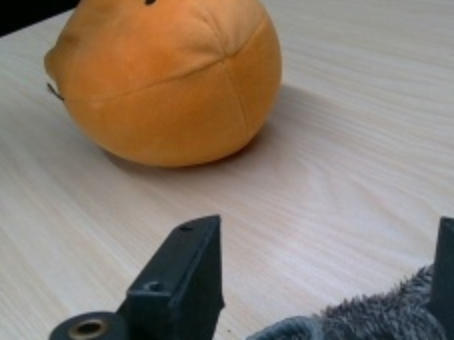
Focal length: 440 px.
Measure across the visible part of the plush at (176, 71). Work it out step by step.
Real size ≈ 13.2 cm
Opposite edges: (47, 71), (281, 71)
Size in the image = 281 - 47 = 234 px
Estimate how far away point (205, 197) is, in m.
0.253
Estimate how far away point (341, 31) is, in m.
0.398
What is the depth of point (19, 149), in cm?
32.7
